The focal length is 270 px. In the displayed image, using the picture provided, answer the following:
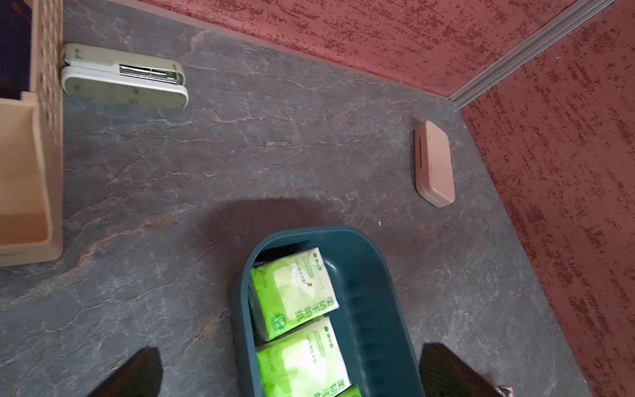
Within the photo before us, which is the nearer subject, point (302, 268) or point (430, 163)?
point (302, 268)

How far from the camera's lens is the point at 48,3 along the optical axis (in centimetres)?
19.6

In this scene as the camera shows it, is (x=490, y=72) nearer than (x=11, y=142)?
No

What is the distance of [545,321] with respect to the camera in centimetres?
60.0

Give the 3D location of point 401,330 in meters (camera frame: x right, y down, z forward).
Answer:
(0.084, 0.125, 0.285)

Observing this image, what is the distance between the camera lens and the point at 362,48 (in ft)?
1.802

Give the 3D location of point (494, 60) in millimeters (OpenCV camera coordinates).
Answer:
(434, -320, 732)

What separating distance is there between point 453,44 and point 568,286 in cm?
56.4

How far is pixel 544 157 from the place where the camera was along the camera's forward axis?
0.697 m

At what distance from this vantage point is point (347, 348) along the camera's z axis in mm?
308

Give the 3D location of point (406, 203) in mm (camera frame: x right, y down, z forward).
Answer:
(148, 8, 478)

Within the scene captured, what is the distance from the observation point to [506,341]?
19.42 inches

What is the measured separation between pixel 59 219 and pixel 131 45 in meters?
0.206

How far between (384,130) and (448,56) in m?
0.284

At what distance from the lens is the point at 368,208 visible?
416 mm

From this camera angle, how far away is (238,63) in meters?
0.373

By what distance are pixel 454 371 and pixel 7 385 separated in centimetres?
25.3

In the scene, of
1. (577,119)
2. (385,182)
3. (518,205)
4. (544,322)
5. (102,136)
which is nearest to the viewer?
(102,136)

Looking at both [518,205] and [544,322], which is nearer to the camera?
[544,322]

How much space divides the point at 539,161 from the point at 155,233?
32.31 inches

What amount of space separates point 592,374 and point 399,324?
65.9cm

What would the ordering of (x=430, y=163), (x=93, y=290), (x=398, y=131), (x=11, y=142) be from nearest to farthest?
(x=11, y=142) → (x=93, y=290) → (x=430, y=163) → (x=398, y=131)

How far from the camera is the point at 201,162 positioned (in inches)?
11.27
